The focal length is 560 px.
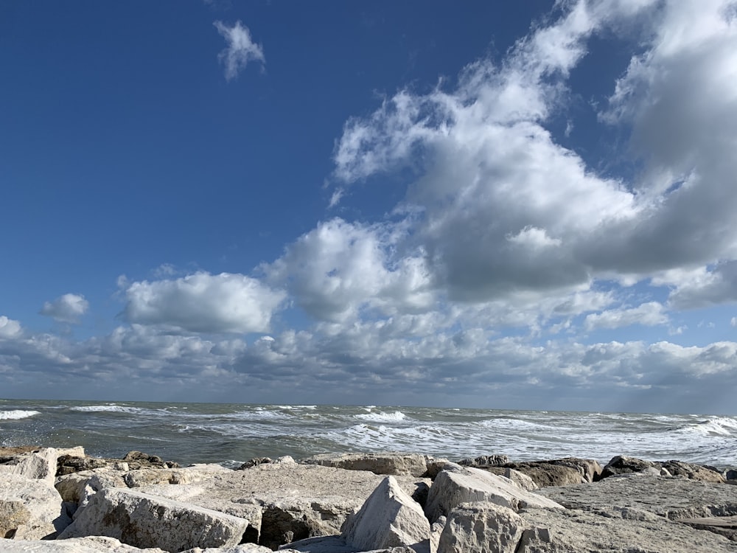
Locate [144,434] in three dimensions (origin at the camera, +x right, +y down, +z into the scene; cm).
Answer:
(-771, 543, 1931)

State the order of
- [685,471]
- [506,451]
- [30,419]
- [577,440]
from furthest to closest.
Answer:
[30,419]
[577,440]
[506,451]
[685,471]

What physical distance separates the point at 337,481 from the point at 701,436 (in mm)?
25914

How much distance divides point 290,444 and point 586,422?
1179 inches

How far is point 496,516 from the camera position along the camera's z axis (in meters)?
2.88

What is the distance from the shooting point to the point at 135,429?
2142 centimetres

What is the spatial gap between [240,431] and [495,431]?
37.3ft

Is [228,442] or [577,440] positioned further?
[577,440]

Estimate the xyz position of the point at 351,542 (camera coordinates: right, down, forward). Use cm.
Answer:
(-11, 172, 364)

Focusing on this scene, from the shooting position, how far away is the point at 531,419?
41688mm

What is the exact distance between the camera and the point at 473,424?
3088 centimetres

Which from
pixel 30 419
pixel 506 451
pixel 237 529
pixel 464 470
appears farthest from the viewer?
pixel 30 419

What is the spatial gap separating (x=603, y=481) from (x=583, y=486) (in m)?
0.47

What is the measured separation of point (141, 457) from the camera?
10.4 m

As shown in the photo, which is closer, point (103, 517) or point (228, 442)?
point (103, 517)

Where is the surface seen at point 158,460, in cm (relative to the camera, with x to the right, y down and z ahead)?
(-375, 328, 1004)

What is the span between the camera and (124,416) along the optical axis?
99.5 feet

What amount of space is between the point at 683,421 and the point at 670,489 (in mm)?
51003

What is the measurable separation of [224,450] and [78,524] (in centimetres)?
1106

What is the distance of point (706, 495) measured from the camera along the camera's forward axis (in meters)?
4.78

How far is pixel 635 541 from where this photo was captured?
120 inches

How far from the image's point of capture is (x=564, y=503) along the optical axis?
4559 millimetres

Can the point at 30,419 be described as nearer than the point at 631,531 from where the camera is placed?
No
